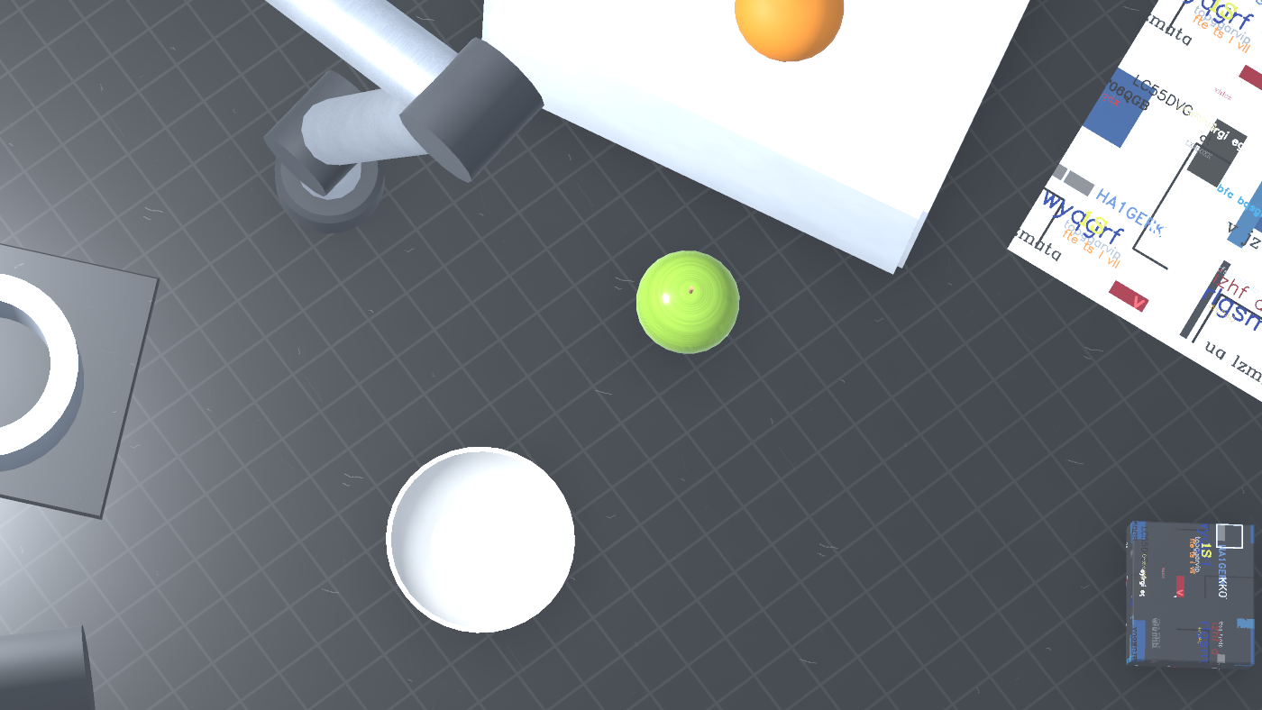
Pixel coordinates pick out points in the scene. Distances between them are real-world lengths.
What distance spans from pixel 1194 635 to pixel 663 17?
0.510 metres

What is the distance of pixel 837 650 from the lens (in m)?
2.867

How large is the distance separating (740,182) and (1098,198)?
0.239 metres

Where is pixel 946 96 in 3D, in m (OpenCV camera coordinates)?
(0.193, -0.158, 2.788)

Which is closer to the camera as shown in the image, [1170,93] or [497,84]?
[497,84]

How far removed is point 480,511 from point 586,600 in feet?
0.285

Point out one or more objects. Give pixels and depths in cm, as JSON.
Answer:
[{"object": "bowl", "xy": [480, 540], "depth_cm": 286.7}]

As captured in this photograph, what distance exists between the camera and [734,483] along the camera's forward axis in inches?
113.62

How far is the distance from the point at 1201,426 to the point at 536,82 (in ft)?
1.565

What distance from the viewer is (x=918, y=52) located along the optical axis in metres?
2.793

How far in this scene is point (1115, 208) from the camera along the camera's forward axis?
2.934 metres

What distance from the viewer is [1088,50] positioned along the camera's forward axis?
295.6 centimetres

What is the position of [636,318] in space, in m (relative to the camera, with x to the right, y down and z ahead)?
(0.004, -0.023, 2.905)

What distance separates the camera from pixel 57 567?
112.39 inches

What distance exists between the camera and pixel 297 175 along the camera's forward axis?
2.807 metres

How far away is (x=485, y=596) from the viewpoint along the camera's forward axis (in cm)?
286.0

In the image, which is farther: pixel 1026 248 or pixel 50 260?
pixel 1026 248

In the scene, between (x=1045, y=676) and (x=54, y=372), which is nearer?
(x=54, y=372)
